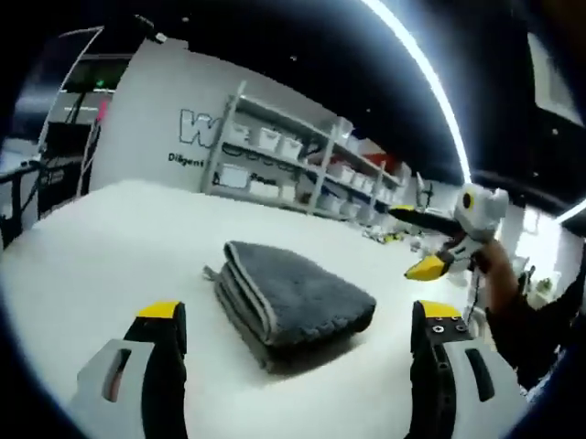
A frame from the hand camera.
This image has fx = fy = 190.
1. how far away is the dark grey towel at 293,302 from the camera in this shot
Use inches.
7.1 in.
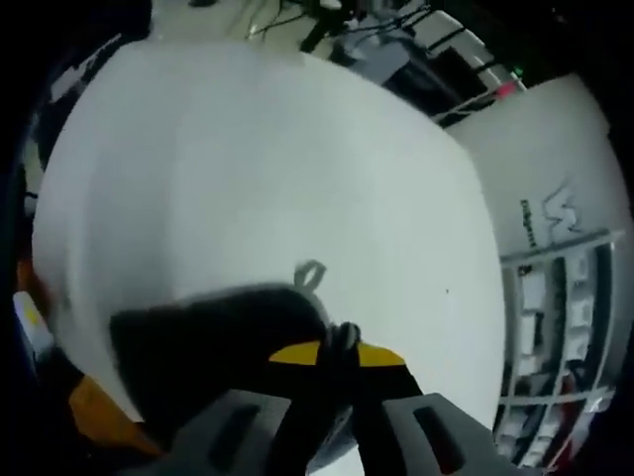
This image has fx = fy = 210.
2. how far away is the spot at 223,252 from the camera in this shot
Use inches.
6.3 in.
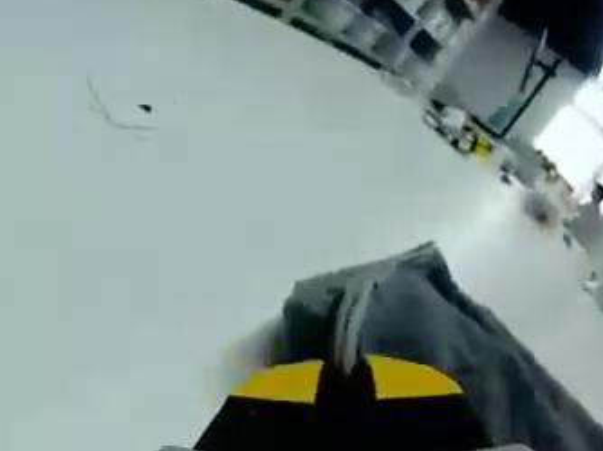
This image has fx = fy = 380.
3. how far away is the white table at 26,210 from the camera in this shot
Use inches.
5.0 in.
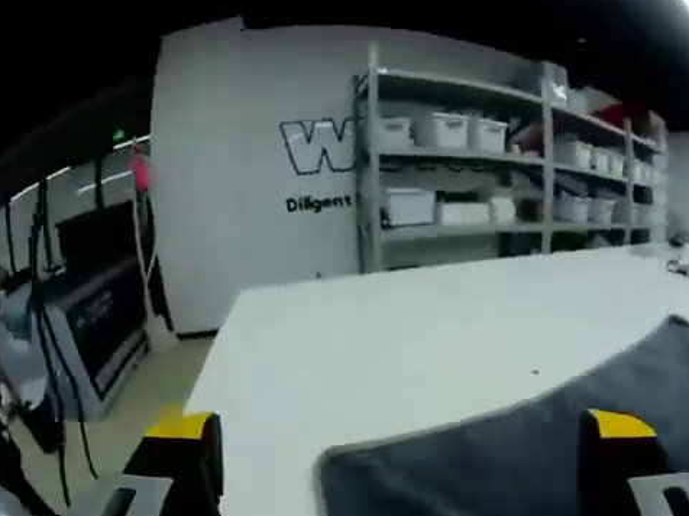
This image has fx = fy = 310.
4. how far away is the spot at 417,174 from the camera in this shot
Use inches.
111.0 in.
